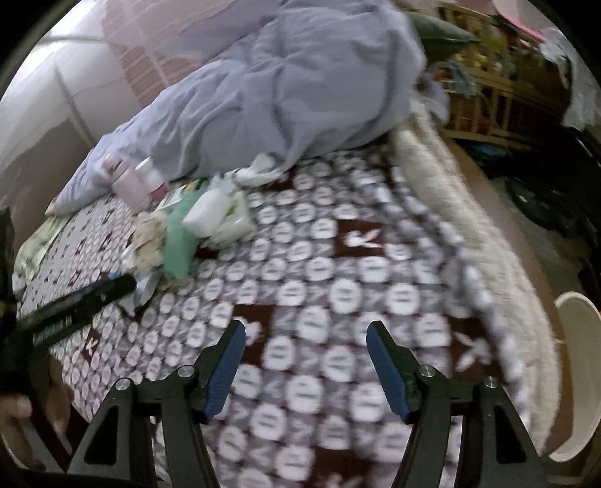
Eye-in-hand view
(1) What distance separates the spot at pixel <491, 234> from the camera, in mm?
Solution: The camera is 150 millimetres from the spot at pixel <491, 234>.
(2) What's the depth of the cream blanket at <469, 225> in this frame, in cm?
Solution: Roughly 15.2 centimetres.
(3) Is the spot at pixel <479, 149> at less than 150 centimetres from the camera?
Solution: Yes
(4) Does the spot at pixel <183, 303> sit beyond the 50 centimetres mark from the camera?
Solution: No
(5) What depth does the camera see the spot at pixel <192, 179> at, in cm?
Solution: About 44.1 centimetres.
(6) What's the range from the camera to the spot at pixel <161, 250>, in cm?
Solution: Maybe 24.4 centimetres.
